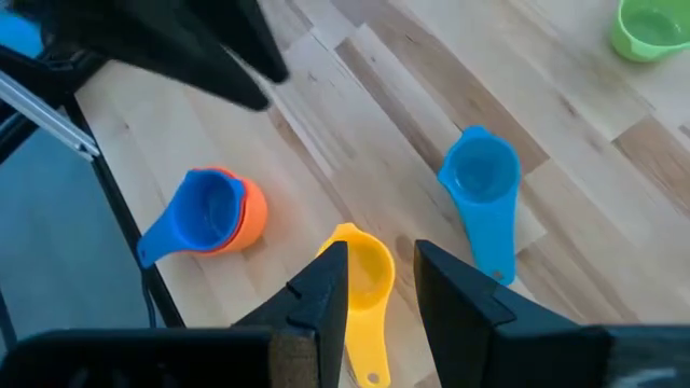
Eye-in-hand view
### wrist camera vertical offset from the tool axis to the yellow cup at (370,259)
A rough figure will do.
11 centimeters down.

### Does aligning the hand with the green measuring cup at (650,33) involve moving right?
Yes.

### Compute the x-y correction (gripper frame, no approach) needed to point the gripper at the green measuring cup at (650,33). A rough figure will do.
25 centimeters right and 8 centimeters up.

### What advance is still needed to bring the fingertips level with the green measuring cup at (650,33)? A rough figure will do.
23 centimeters.

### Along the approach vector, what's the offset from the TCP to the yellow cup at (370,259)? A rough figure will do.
18 centimeters.

